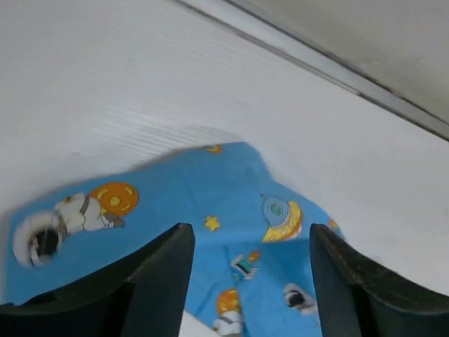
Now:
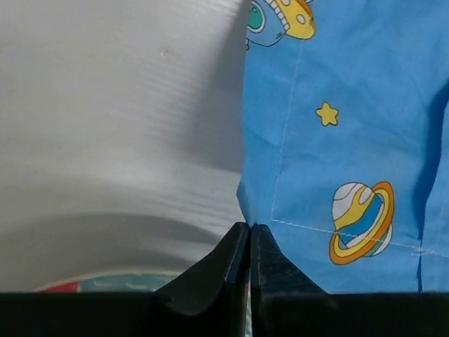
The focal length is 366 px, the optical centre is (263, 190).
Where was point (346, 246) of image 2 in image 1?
out of view
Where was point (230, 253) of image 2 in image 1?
on the gripper
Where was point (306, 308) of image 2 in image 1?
on the gripper
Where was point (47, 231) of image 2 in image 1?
out of view
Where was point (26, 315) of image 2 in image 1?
on the gripper
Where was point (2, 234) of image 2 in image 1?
out of view
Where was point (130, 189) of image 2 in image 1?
out of view
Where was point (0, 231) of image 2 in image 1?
out of view
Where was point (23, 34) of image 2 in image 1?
out of view
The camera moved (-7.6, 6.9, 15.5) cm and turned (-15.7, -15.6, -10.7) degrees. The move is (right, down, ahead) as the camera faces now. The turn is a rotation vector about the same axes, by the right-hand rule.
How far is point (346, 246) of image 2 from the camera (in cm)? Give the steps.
Same point in image 1: out of view, so can't triangulate
Depth ≈ 23.3 cm
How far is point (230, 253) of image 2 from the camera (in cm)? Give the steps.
Same point in image 1: it moves with the camera, so can't triangulate
Depth ≈ 10.6 cm
